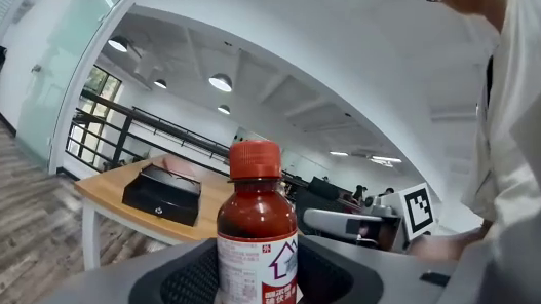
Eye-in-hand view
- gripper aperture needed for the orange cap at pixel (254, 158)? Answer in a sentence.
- In reality, the orange cap at pixel (254, 158) is 31 millimeters wide.
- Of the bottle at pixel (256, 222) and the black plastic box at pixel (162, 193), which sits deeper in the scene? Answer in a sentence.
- Looking at the bottle at pixel (256, 222) and the black plastic box at pixel (162, 193), the one further back is the black plastic box.
